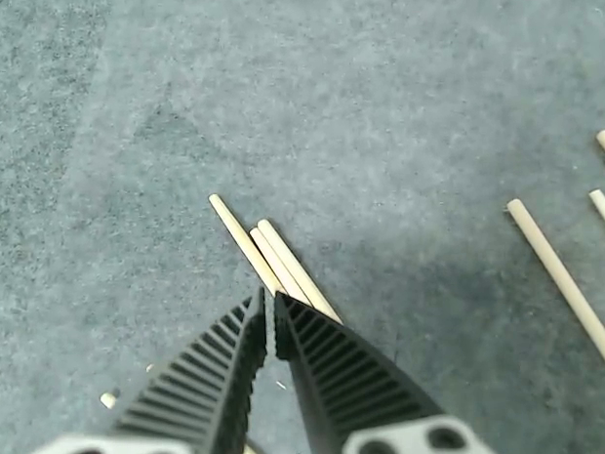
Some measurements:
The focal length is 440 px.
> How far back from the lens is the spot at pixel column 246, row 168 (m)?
0.203 m.
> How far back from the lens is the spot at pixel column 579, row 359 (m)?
0.164 m.
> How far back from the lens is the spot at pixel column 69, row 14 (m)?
0.242 m.
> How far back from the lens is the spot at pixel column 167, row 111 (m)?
0.217 m.
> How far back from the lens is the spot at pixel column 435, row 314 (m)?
0.175 m.
